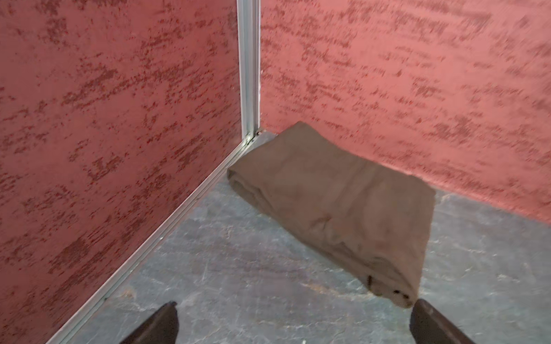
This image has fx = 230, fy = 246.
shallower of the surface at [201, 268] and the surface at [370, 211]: surface at [201, 268]
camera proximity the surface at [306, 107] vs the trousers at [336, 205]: trousers at [336, 205]
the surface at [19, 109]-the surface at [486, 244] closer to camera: surface at [19, 109]
